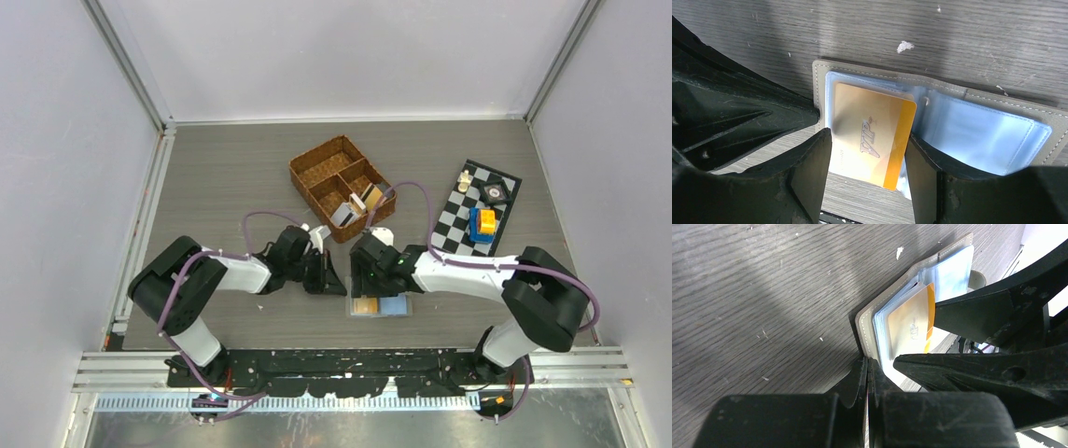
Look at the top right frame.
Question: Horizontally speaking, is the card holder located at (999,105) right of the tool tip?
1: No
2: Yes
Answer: 2

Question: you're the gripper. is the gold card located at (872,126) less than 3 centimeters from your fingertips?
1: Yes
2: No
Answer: 1

